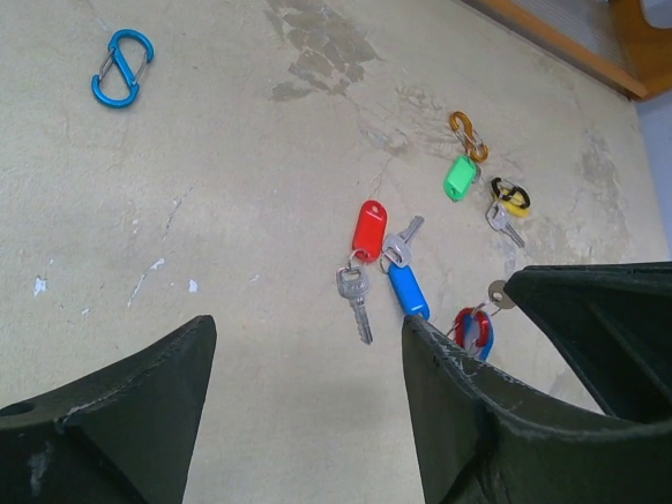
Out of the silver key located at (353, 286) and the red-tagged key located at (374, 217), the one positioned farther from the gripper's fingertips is the red-tagged key.
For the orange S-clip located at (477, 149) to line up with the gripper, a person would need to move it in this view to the left.
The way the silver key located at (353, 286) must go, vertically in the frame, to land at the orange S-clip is up.
